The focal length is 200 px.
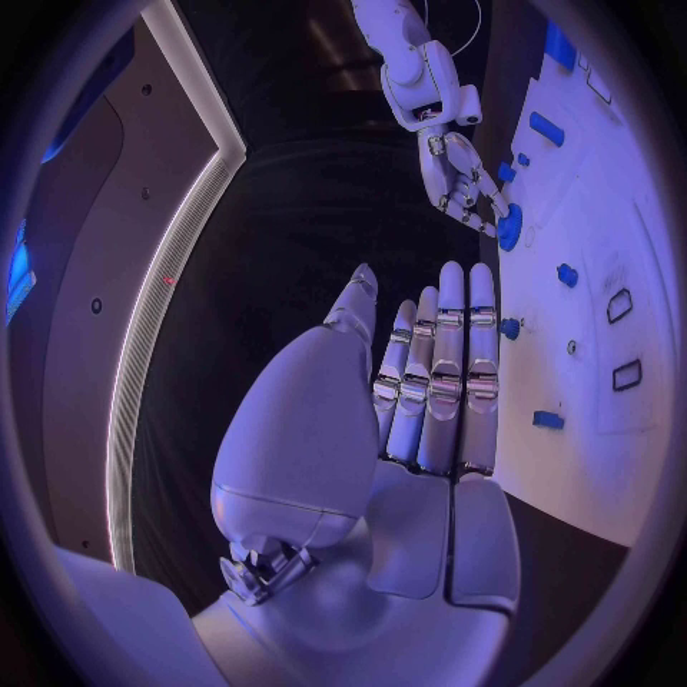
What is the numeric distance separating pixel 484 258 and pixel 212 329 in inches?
37.36

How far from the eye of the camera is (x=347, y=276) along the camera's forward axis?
2.121ft

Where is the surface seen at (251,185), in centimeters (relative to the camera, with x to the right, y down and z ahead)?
(-56.1, -73.7, 89.8)

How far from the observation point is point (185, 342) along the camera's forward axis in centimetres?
74.7

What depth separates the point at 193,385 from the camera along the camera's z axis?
0.685 meters

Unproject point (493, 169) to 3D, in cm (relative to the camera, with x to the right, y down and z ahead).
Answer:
(31.5, -30.4, 28.4)

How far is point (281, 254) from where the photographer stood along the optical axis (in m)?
0.722

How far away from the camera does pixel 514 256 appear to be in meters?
0.208

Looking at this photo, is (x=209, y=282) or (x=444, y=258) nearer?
(x=444, y=258)

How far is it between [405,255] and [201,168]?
1276 millimetres

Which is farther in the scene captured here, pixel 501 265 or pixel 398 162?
pixel 398 162

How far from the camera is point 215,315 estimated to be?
2.409 ft

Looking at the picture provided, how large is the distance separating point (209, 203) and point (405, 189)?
1146 millimetres

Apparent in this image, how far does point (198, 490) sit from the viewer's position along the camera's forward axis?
1.900ft

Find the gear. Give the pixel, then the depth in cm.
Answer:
(510, 225), 20.8 cm

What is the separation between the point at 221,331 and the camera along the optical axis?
70.9 centimetres

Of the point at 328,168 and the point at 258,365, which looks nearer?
the point at 258,365

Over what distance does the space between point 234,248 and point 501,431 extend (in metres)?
1.066
